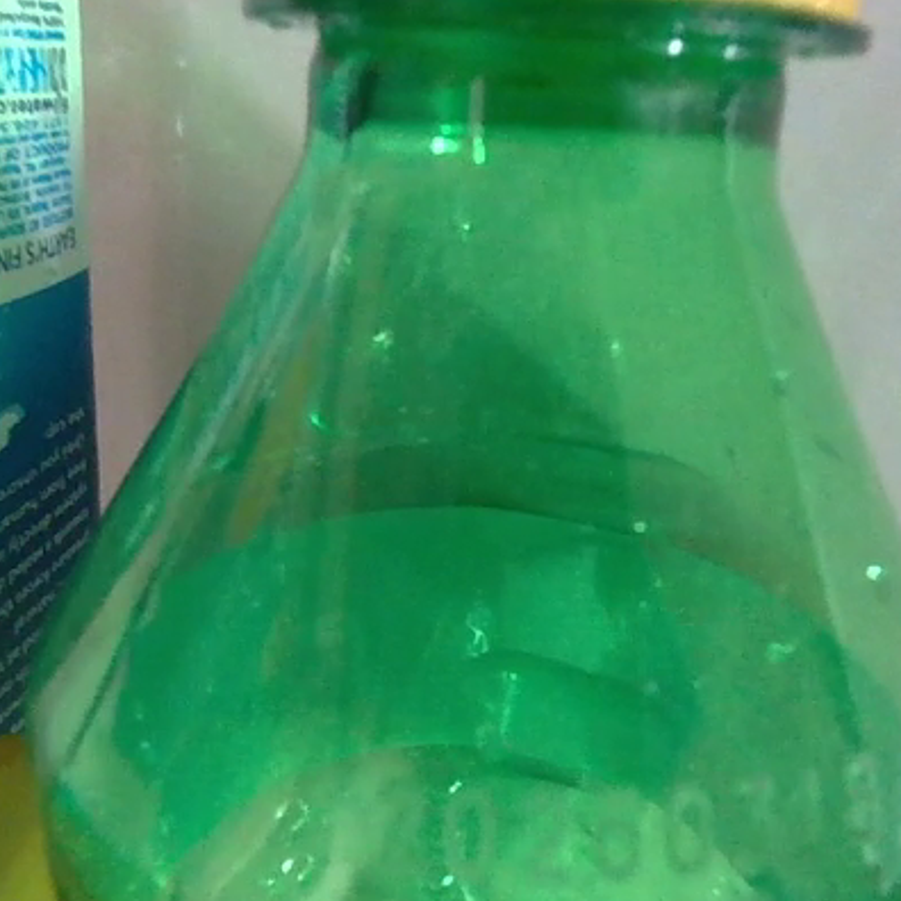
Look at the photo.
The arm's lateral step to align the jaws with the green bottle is 6 mm to the right.
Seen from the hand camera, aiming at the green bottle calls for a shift up.
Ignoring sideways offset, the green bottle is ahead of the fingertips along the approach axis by 14 mm.
